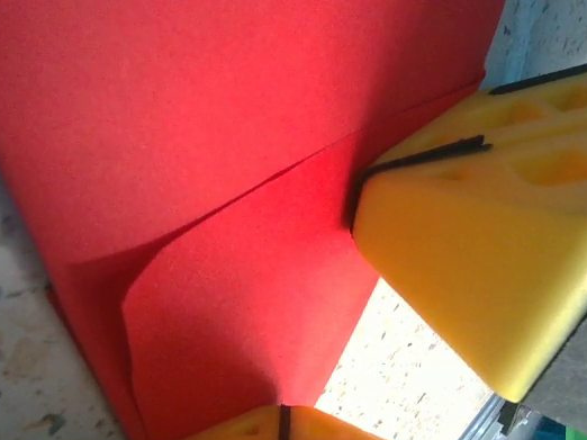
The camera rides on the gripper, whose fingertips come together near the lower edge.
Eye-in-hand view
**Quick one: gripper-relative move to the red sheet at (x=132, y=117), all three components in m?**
0.016 left, 0.066 up, 0.019 back

